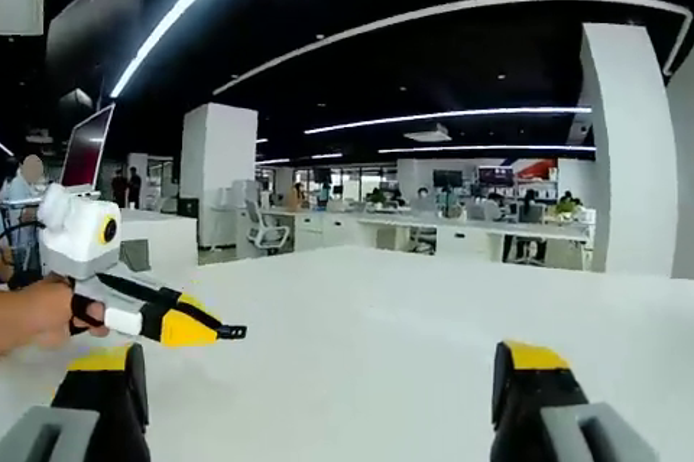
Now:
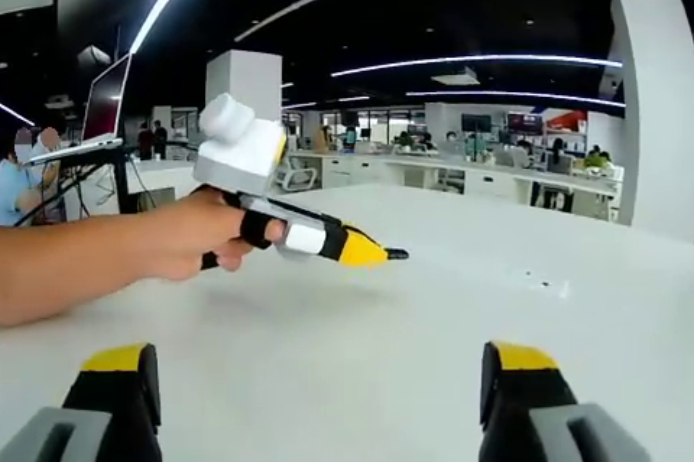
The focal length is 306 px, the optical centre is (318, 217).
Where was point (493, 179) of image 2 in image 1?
[465, 235]
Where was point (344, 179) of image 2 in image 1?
[316, 239]
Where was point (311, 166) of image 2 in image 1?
[283, 224]
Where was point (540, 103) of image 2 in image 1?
[510, 155]
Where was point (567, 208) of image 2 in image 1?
[540, 256]
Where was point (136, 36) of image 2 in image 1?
[118, 82]
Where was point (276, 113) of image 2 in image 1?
[250, 168]
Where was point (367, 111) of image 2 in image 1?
[340, 168]
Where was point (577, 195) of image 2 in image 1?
[550, 243]
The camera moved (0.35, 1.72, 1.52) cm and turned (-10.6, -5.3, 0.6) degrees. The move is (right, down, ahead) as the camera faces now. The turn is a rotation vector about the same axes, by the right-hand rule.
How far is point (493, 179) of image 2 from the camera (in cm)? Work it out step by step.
Match in image 1: (465, 235)
Lens distortion: too large to triangulate
Depth: about 189.6 cm
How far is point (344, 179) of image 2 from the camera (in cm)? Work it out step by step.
Match in image 1: (316, 239)
Lens distortion: small
With the camera's turn undone = (316, 239) rotated by (10.6, 5.3, -0.6) degrees = (344, 182)
Disparity in y = 182 - 179 = 3 px, too small to triangulate
Depth: about 298.5 cm
